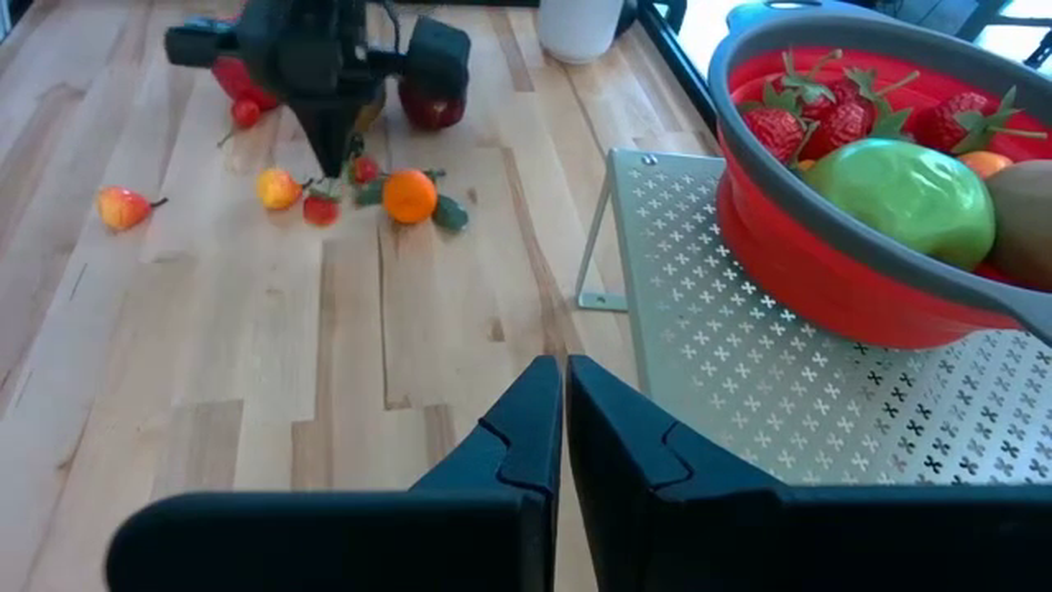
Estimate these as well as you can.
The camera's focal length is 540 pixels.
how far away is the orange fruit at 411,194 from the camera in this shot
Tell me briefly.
The orange fruit at 411,194 appears at a camera distance of 426 millimetres.
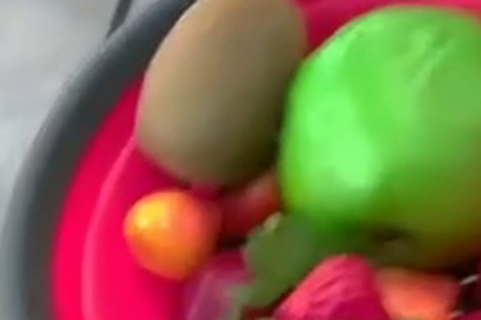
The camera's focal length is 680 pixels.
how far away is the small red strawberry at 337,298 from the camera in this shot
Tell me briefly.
The small red strawberry at 337,298 appears at a camera distance of 175 millimetres.
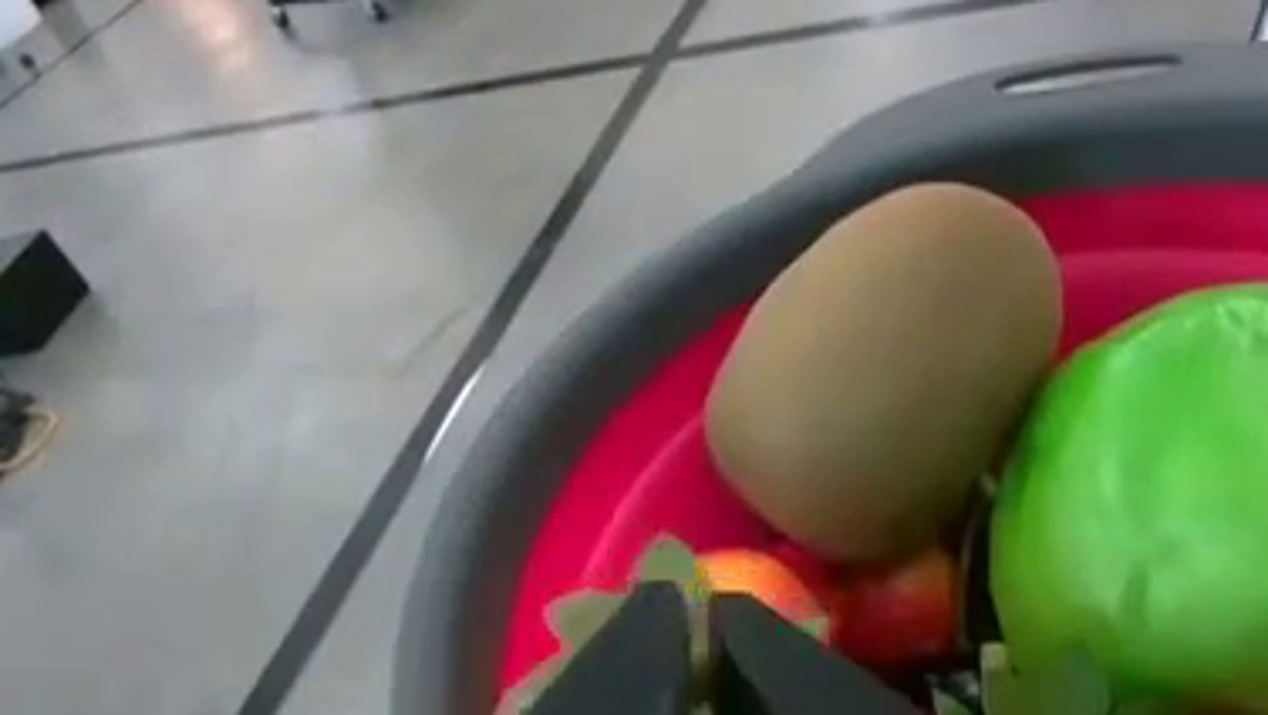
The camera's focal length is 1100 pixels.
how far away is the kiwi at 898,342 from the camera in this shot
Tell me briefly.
The kiwi at 898,342 appears at a camera distance of 178 millimetres.
